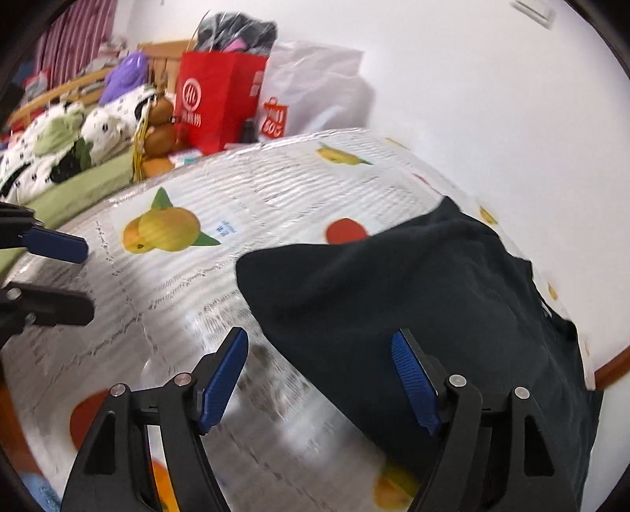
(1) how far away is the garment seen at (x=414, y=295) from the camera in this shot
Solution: 16.9 centimetres
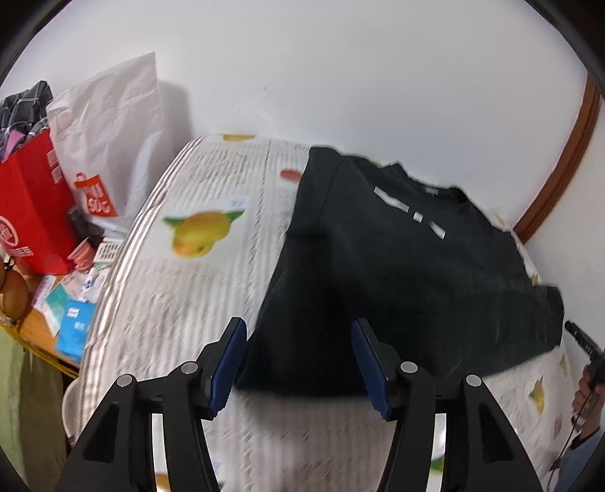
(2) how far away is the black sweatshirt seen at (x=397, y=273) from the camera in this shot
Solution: 21.2 centimetres
